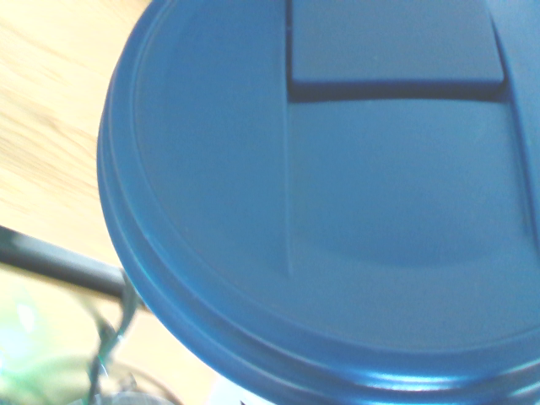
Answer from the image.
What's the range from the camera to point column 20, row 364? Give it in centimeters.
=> 68.8
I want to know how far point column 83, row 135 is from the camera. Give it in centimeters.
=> 41.6
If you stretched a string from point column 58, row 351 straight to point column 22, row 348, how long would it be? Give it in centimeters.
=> 4.5
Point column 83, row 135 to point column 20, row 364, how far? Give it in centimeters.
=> 42.6
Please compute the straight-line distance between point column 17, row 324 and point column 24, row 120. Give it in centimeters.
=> 36.1
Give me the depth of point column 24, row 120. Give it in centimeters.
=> 40.4
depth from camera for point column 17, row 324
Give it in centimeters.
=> 65.7
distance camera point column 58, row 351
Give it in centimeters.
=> 69.0
